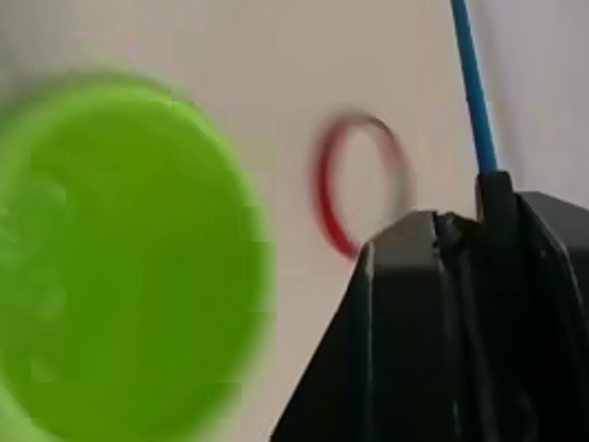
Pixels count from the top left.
Measured from the camera, the point at (576,221) is 0.079 meters away.
Taking the point at (27,135) as the reference, the point at (229,159) is farther away by 0.046 meters.
From where the picture was taken, the point at (93,89) is about 0.227 meters away.
The estimated depth of the point at (38,5) from the camera is 0.307 meters.
The estimated distance from the point at (207,383) to the point at (282,427) is 0.188 meters.
From the viewpoint of this photo, the point at (207,383) is 0.250 meters away.
